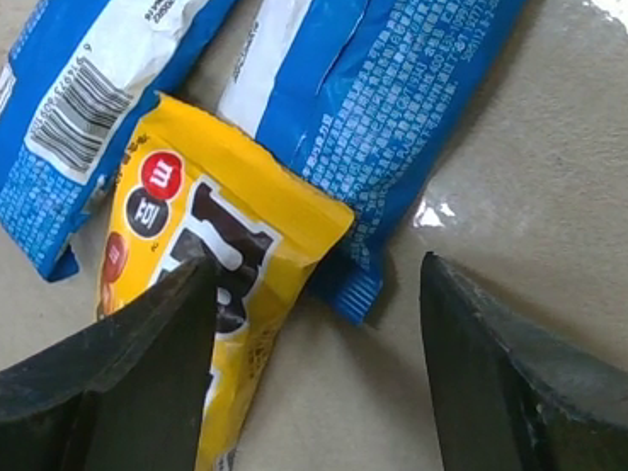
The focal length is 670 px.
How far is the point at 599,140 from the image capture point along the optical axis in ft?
0.436

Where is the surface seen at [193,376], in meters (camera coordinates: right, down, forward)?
(-0.022, 0.025, 0.122)

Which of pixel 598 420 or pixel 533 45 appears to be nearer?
pixel 598 420

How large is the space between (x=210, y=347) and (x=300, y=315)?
0.040 meters

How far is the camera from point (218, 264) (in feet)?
0.495

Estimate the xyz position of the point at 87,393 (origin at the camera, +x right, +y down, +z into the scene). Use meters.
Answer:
(-0.025, 0.017, 0.074)

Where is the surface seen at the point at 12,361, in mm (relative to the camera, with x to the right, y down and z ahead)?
(-104, 43, 235)

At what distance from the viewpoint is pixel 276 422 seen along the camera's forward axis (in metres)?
0.181

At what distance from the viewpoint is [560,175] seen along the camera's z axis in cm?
13.8

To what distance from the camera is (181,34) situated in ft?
0.528

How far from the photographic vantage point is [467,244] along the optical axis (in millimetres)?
149

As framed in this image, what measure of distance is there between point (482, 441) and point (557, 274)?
2.35 inches

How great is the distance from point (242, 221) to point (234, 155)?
0.62 inches

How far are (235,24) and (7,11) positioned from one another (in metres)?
0.095

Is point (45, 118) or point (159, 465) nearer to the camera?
point (159, 465)

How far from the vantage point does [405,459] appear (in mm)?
164

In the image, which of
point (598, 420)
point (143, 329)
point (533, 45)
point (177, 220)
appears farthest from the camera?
point (177, 220)

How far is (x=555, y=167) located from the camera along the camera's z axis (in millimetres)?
138

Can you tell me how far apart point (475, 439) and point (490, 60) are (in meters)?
0.078

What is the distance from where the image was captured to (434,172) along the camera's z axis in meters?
0.151

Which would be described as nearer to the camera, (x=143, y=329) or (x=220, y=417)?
(x=143, y=329)

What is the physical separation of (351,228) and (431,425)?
0.052 meters

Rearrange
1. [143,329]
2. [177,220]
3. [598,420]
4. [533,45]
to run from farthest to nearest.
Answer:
[177,220] > [533,45] > [143,329] > [598,420]
